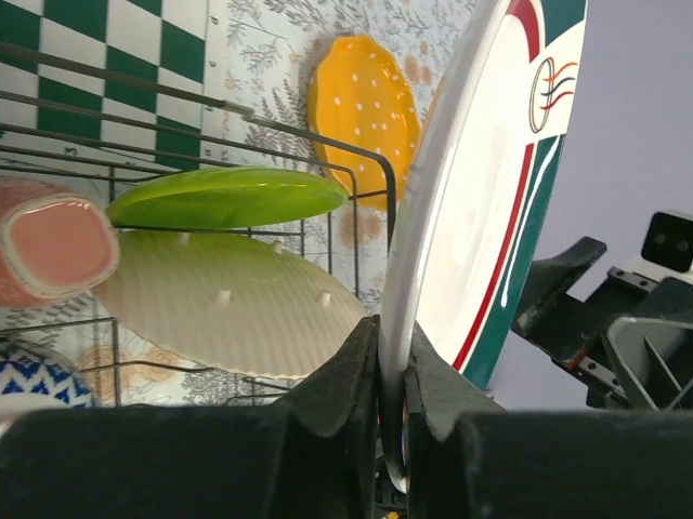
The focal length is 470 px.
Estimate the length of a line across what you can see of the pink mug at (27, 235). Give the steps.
True size ≈ 5.7 cm
Endpoints: (27, 178), (27, 307)
Size in pixels = 307 - 178 = 129 px
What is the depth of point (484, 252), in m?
0.223
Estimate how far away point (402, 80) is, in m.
0.583
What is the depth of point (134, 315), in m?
0.229
